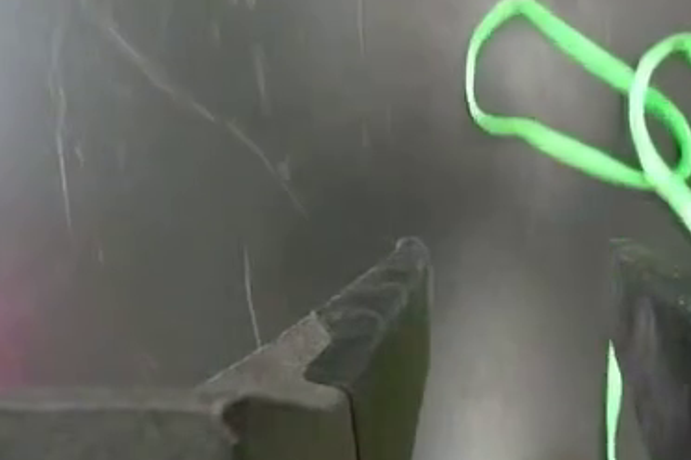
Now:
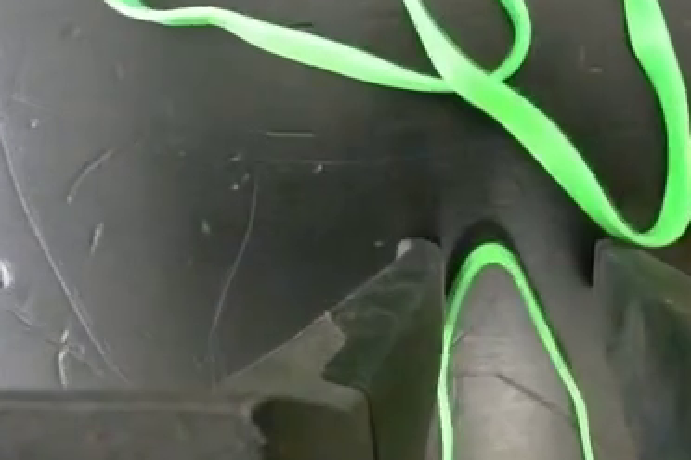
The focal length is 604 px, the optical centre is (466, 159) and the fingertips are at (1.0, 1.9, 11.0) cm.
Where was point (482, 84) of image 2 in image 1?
[668, 180]
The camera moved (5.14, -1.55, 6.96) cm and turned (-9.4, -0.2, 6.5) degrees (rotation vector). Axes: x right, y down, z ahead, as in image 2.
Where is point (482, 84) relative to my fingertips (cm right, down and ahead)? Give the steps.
Same point in image 1: (668, 180)
Lens distortion: small
With the camera's turn undone = (668, 180) rotated by (9.4, 0.2, -6.5) degrees = (668, 57)
Shift in x = 668 - 482 = 186 px
Pixels from centre = 668 - 466 = 202 px
Depth = (focal length × move right - pixels from centre × move ahead) / shift = (604 × 5.14 - 202 × 6.96) / 186 = (3104.56 - 1405.92) / 186 = 1698.64 / 186 = 9.1 cm
Right of the camera = (x - centre x) × depth / focal length = (482 - 466) × 9.1 / 604 = 0.2 cm
Down from the camera = (y - centre y) × depth / focal length = (84 - 159) × 9.1 / 604 = -1.1 cm
Offset = (right, down, depth) - fingertips = (0.2, -1.1, 9.1) - (1.0, 1.9, 11.0) = (-0.8, -3.0, -1.9) cm
Between the fingers? no
